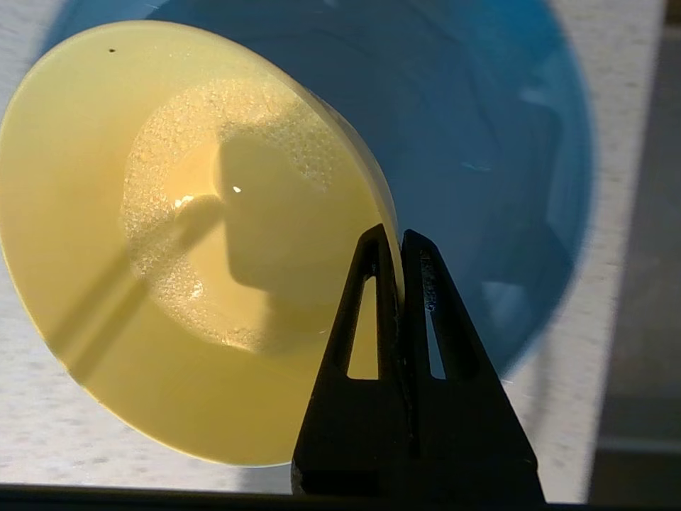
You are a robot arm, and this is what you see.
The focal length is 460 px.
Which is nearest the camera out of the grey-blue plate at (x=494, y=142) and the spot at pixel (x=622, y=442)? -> It looks like the grey-blue plate at (x=494, y=142) is nearer.
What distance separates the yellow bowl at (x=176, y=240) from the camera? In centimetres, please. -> Maybe 16.6 cm.
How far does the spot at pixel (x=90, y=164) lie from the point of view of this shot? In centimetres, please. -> Somewhere near 15.0 cm.
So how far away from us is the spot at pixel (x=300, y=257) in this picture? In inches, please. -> I'd estimate 6.3 in.
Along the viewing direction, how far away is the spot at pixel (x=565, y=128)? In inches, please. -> 6.8 in, roughly.
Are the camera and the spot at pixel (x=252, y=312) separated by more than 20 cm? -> no
